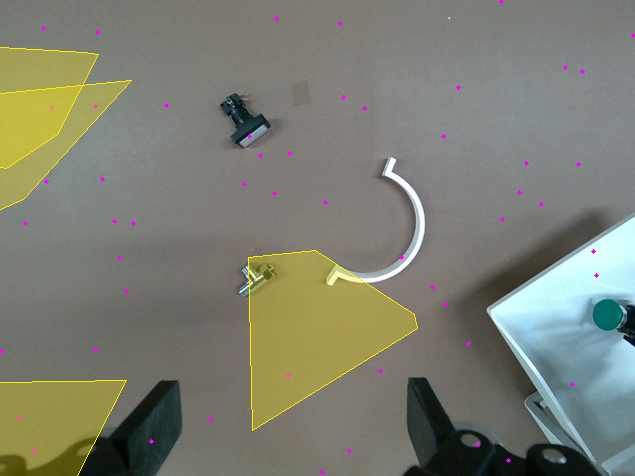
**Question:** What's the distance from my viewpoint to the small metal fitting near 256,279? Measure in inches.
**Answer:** 21.1 inches

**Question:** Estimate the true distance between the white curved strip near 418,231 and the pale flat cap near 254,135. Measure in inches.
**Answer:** 10.0 inches

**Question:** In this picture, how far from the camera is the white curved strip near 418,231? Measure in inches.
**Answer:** 20.8 inches

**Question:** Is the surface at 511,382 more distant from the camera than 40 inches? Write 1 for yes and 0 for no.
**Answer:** 0

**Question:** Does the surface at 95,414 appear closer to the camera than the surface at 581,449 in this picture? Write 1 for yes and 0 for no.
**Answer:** 0

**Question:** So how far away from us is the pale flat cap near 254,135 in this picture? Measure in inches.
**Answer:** 19.6 inches

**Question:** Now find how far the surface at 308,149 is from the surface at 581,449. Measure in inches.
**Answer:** 20.4 inches

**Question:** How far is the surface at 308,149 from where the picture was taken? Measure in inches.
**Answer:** 20.5 inches

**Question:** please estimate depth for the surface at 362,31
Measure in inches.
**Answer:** 19.4 inches

